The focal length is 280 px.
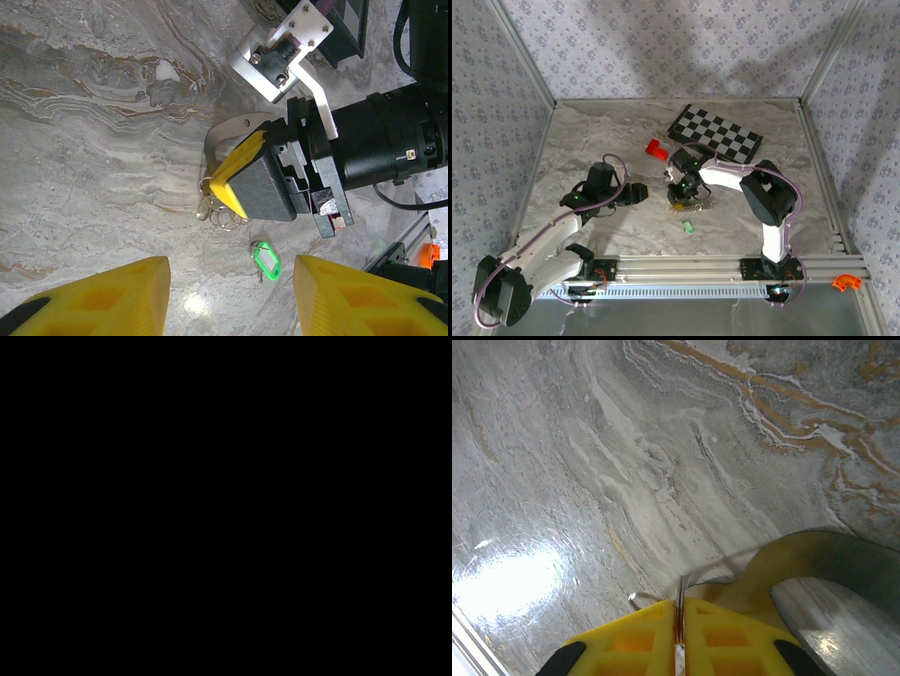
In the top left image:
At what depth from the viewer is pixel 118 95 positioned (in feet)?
0.65

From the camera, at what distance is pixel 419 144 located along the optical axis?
159 millimetres

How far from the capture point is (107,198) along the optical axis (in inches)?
7.40

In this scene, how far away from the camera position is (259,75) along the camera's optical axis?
0.15 m

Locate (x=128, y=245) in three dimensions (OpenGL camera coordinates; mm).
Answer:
(-70, -55, -195)

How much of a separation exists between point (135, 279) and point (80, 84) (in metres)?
0.16

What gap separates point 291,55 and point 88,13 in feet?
0.48

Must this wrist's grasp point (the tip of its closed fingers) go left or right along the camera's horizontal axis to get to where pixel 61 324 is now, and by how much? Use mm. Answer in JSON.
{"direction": "left", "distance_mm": 37}

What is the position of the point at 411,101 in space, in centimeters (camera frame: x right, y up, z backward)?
(11.1, 4.1, -16.3)

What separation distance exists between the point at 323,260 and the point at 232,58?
0.12 metres

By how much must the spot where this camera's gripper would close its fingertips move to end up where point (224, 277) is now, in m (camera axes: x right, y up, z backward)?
(-0.005, -0.064, -0.154)

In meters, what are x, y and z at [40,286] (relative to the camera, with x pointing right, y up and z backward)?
(-0.110, -0.069, -0.159)

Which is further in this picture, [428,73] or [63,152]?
[63,152]

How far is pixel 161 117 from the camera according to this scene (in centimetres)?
22.0

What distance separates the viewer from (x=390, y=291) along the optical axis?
0.217 ft

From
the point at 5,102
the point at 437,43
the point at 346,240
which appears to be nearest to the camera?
the point at 437,43

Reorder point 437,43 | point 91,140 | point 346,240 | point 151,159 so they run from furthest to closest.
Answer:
1. point 346,240
2. point 151,159
3. point 91,140
4. point 437,43

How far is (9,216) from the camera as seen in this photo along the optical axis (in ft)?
0.50

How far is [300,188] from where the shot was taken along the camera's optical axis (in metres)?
0.19

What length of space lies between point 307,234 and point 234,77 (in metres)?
0.20

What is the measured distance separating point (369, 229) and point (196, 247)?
0.34 meters

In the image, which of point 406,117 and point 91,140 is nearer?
point 406,117

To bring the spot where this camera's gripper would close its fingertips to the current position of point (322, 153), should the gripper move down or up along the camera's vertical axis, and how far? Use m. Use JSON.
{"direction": "up", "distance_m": 0.043}

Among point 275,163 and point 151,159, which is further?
point 151,159

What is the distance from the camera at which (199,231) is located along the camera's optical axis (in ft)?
0.77

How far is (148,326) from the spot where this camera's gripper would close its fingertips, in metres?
0.03

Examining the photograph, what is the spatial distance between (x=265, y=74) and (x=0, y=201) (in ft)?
0.54
